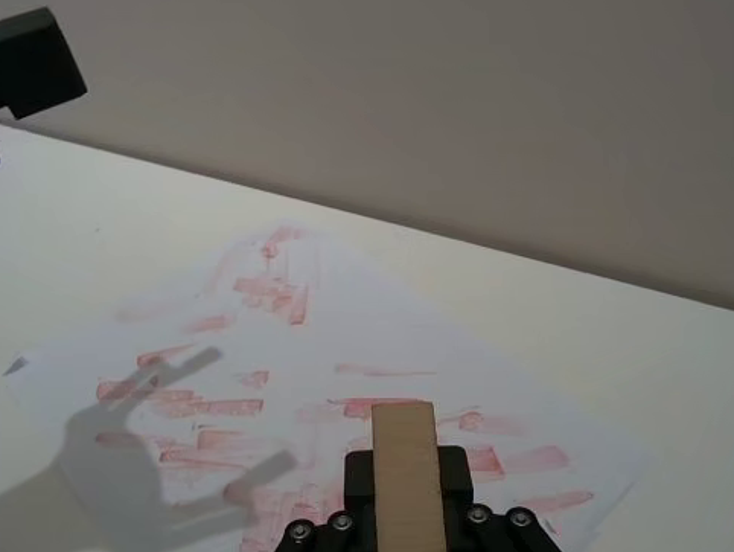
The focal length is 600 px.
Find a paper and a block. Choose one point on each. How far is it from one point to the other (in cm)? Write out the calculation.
Paper: at (287, 343), depth: about 34.9 cm
Block: at (405, 497), depth: about 15.0 cm
Gap across the image: about 6.9 cm
Depth gap = 34.9 - 15.0 = 19.9 cm
Straight-line distance = sqrt(gap across the image^2 + depth gap^2) = sqrt(6.9^2 + 19.9^2) = 21.1 cm
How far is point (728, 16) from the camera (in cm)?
27.0
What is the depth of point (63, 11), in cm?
46.2
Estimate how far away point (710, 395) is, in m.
0.32
